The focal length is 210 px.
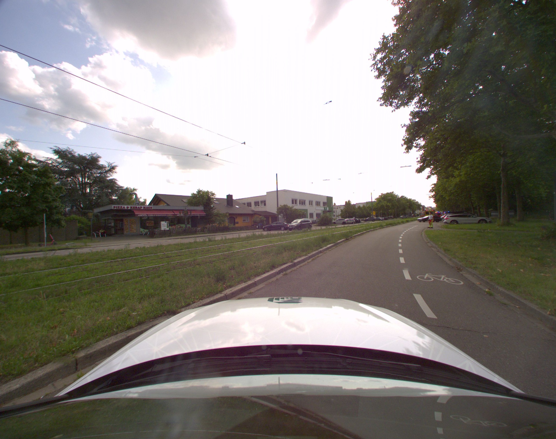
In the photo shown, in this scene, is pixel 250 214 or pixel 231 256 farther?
pixel 250 214

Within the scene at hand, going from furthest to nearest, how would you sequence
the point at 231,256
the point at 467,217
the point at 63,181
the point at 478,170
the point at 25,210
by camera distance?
the point at 63,181
the point at 467,217
the point at 478,170
the point at 25,210
the point at 231,256

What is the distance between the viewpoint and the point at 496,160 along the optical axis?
927 inches

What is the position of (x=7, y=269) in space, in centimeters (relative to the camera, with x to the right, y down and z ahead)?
(-966, 179, 732)

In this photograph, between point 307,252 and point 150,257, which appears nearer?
point 307,252

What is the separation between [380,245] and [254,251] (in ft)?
20.9

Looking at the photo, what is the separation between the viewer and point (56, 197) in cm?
2027

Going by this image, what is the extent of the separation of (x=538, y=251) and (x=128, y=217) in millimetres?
35774

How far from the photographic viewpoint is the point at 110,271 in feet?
22.2

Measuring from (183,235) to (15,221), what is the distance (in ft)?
45.8

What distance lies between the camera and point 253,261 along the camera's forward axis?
278 inches

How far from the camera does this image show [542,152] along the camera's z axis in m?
13.6

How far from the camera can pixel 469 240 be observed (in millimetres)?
9976

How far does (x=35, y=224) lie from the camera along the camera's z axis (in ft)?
67.1

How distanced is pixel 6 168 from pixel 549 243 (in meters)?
36.1

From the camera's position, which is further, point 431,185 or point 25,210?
point 431,185

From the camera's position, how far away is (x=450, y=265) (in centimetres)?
634

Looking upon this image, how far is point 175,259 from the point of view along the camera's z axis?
848cm

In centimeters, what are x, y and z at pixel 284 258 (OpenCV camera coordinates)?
(7, 133, 703)

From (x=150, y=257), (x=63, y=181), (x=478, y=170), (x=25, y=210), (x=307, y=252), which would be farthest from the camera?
(x=63, y=181)

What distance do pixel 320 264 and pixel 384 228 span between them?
2004 cm

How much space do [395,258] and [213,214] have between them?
31082mm

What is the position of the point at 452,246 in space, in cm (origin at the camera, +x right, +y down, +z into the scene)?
(726, 119, 885)
